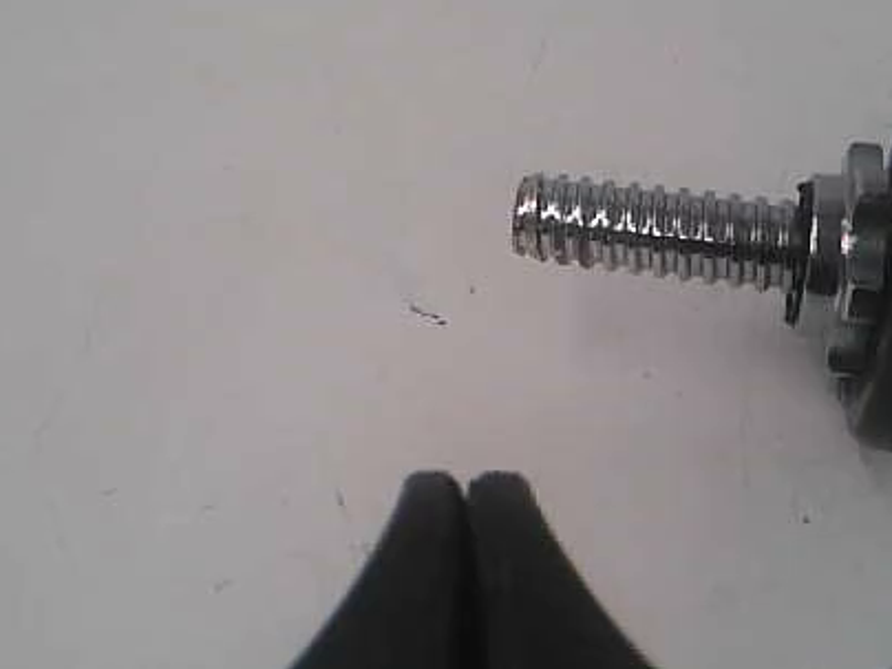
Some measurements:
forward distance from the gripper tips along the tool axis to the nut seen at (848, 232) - 12 centimetres
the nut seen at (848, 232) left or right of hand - right
